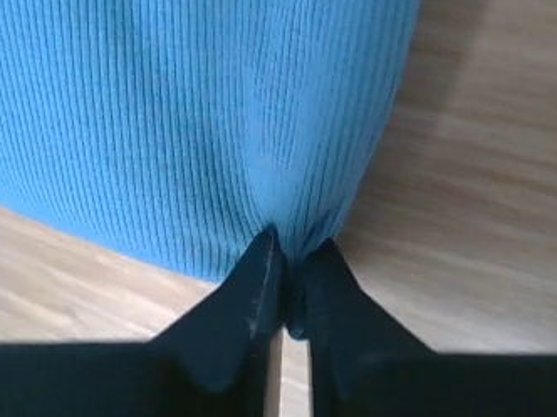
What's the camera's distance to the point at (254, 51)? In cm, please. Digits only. 12.5
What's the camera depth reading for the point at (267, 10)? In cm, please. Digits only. 12.0
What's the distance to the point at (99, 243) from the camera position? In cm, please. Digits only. 16.7
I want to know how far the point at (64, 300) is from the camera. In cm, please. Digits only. 21.7
